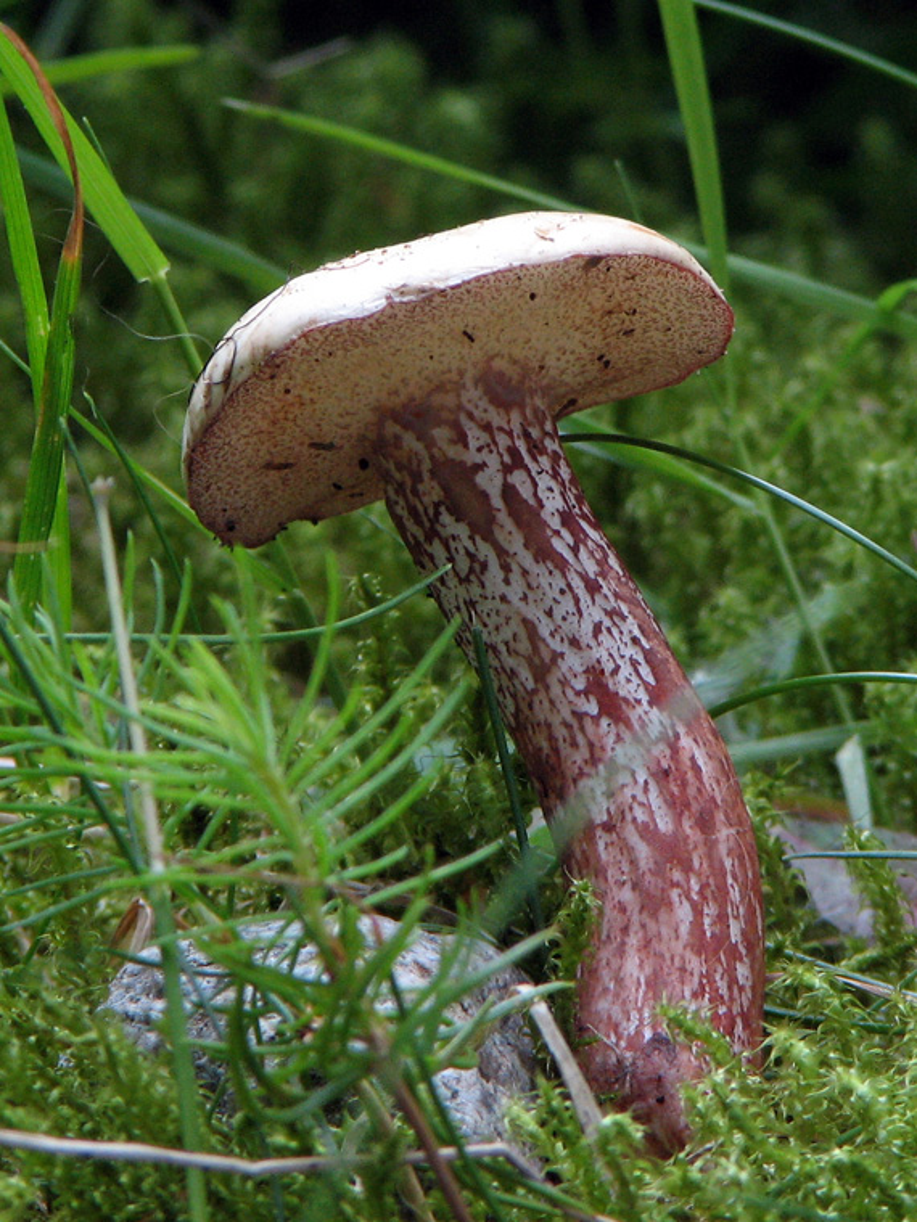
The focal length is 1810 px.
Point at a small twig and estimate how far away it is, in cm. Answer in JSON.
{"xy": [565, 1063], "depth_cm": 22.3}
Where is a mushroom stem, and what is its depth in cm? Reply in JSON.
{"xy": [594, 730], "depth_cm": 26.5}
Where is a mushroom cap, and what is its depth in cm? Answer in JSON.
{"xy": [430, 343], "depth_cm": 25.4}
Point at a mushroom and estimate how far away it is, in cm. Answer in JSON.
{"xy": [520, 573], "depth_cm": 26.9}
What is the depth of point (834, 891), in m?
0.31
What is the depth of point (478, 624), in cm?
27.3
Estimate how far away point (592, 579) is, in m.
0.27
